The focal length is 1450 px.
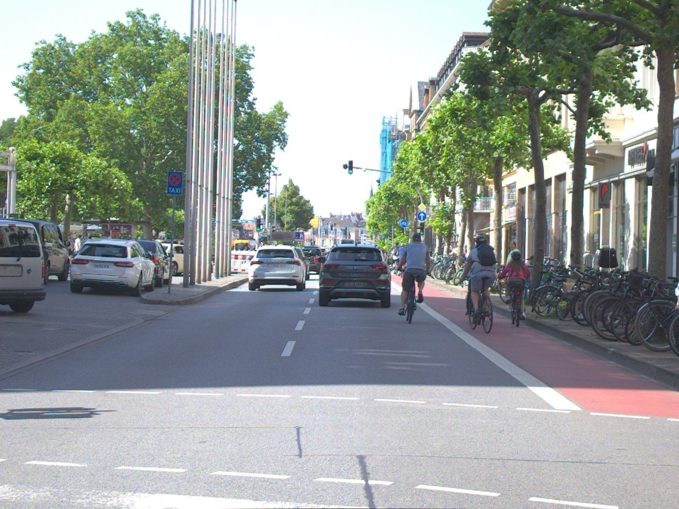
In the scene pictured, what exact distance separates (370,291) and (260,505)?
87.0 feet

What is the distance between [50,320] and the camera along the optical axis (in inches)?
1047

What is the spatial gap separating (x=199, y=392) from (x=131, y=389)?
880mm

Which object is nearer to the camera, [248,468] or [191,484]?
[191,484]

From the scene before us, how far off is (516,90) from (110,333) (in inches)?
630

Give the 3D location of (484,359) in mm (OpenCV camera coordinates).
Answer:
(1987, 1425, 19960)

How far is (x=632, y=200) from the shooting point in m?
50.5

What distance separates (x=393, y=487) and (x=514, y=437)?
2882 millimetres

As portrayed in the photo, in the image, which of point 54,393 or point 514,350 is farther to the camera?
point 514,350

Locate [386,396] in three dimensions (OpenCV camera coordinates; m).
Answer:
(0.47, 1.41, 14.57)

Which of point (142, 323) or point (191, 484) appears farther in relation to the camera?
point (142, 323)

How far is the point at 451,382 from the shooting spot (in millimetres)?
16230

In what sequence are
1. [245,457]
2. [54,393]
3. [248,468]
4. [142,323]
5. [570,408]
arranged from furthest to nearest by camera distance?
[142,323] → [54,393] → [570,408] → [245,457] → [248,468]

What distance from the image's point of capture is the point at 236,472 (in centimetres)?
954

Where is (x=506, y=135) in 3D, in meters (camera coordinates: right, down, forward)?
(5.13, -3.66, 44.78)

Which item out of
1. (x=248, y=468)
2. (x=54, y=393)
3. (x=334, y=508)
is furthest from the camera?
(x=54, y=393)

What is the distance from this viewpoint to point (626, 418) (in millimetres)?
13360

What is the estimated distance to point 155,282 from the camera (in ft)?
129

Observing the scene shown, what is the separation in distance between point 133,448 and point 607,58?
839 inches

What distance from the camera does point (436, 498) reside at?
8.62 meters

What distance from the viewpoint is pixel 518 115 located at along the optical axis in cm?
4100

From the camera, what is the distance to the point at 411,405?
13.9 metres

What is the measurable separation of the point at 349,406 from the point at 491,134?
32.1 metres
